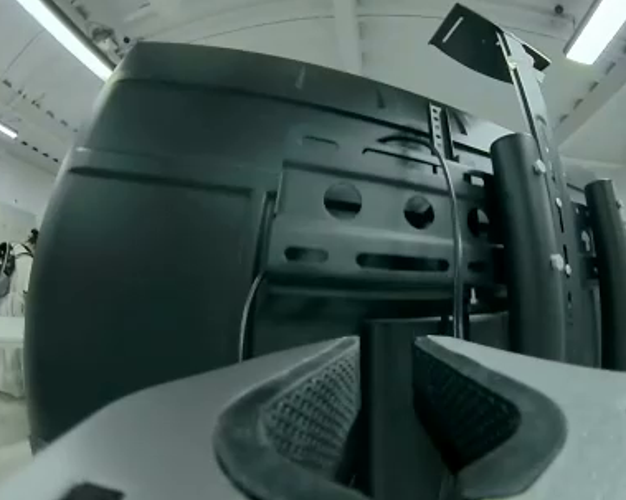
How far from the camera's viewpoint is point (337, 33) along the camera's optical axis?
1.175 metres

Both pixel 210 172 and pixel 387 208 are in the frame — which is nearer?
pixel 387 208

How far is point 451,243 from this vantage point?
0.192 meters

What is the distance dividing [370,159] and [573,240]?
29.7 centimetres

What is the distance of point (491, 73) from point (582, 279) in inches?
18.95

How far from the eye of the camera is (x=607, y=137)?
3.949 feet

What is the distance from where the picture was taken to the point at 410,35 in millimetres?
1225

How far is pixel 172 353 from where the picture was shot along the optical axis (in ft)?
0.766

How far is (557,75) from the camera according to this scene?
3.340 ft

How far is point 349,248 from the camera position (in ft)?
0.590

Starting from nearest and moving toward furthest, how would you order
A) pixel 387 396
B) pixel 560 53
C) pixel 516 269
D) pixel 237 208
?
pixel 516 269, pixel 387 396, pixel 237 208, pixel 560 53

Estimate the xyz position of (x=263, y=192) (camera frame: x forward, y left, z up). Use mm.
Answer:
(273, 55, 61)

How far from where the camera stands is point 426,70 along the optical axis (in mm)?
1459

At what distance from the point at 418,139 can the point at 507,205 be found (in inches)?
7.39

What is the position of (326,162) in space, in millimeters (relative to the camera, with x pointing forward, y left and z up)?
(189, -8, 68)

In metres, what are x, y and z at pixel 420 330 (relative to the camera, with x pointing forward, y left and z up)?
(0.230, -0.103, -0.084)

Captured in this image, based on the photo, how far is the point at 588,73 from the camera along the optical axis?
33.45 inches

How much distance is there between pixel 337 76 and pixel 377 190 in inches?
10.73

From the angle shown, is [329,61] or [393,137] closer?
[393,137]

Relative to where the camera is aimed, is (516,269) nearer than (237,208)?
Yes

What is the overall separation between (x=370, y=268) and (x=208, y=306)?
162mm

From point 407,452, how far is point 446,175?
0.923 feet

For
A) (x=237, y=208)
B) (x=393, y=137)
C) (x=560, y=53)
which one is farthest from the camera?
(x=560, y=53)
